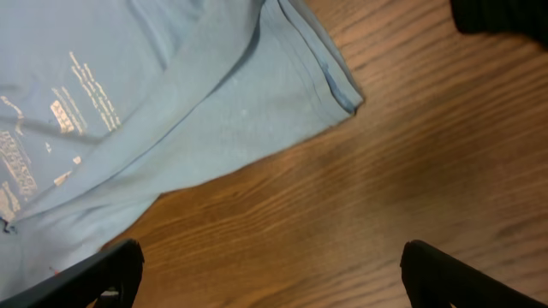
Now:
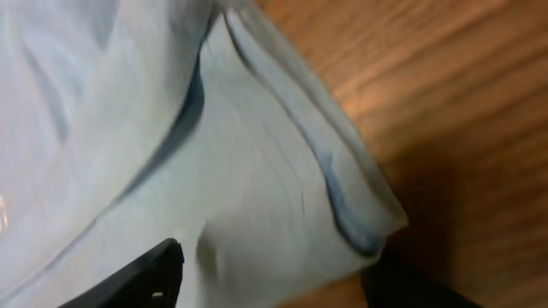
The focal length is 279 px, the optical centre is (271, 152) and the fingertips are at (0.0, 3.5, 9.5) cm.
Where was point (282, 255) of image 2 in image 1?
[305, 111]
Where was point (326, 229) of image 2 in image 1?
[328, 97]
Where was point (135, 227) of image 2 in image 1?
[216, 111]
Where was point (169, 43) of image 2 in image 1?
[249, 6]
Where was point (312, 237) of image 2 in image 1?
[320, 102]
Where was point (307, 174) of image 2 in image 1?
[315, 73]
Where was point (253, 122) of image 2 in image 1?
[287, 48]
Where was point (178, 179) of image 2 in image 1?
[243, 83]
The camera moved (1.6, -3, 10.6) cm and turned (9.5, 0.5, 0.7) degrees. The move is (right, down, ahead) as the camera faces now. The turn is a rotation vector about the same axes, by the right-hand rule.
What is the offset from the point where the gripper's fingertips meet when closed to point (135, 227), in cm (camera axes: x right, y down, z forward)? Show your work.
In image 1: (216, 111)
Lens distortion: small
Corrected for the turn = (216, 111) rotated by (-9.5, -0.5, -0.7) degrees = (214, 158)
Parallax in x = 214 - 135 = 79 px
Pixels from centre = 214 - 271 = -57 px
Depth = (focal length * move right - pixels from centre * move ahead) / parallax = (279 * 1.6 - (-57) * 10.6) / 79 = (446.4 - (-604.2)) / 79 = 1050.6 / 79 = 13.3 cm
Right of the camera = (x - centre x) * depth / focal length = (135 - 271) * 13.3 / 279 = -6.5 cm
Down from the camera = (y - centre y) * depth / focal length = (227 - 152) * 13.3 / 279 = 3.6 cm
From the fingertips = (right, down, depth) - fingertips = (-6.5, 3.6, 13.3) - (0.0, 3.5, 9.5) = (-6.5, 0.1, 3.8) cm
Between the fingers? no
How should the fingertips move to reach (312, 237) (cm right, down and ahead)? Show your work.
In image 1: (320, 102)
Lens distortion: small
Corrected for the turn = (320, 102) rotated by (-9.5, -0.5, -0.7) degrees = (316, 148)
Parallax in y = 148 - 237 = -89 px
Pixels from centre = 148 - 152 = -4 px
Depth = (focal length * move down - pixels from centre * move ahead) / parallax = (279 * (-3) - (-4) * 10.6) / (-89) = (-837 - (-42.4)) / (-89) = -794.6 / (-89) = 8.9 cm
Right of the camera = (x - centre x) * depth / focal length = (312 - 271) * 8.9 / 279 = 1.3 cm
Down from the camera = (y - centre y) * depth / focal length = (237 - 152) * 8.9 / 279 = 2.7 cm
From the fingertips = (right, down, depth) - fingertips = (1.3, 2.7, 8.9) - (0.0, 3.5, 9.5) = (1.3, -0.8, -0.6) cm
Between the fingers? yes
